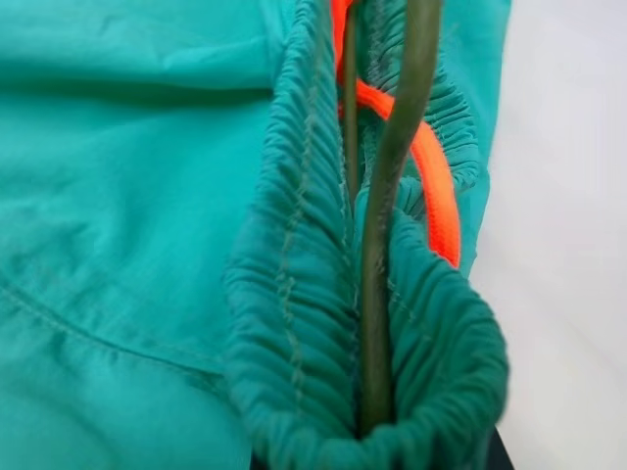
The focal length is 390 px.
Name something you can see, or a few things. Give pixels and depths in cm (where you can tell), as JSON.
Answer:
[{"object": "wire hanger", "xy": [377, 284]}, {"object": "orange drawstring", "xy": [436, 185], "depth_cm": 8.7}]

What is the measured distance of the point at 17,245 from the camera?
0.399ft

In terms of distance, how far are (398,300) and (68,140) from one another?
127 millimetres

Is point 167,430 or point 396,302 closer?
point 396,302

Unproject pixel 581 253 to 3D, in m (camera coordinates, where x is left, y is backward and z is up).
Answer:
(-0.142, -0.198, -0.009)

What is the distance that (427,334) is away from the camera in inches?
2.79

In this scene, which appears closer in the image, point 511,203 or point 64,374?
point 64,374

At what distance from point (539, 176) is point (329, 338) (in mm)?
183

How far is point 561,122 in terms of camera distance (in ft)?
0.716

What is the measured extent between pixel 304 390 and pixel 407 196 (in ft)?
0.166

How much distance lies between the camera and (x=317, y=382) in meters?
0.071

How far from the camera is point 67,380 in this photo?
0.374 ft

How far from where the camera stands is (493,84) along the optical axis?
0.166 m

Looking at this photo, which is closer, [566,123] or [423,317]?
[423,317]

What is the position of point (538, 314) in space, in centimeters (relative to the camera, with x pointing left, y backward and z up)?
(-11.0, -18.3, -3.8)

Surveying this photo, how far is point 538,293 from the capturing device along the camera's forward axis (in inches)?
7.34

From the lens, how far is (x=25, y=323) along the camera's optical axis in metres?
0.117

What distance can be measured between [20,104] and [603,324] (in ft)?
0.898
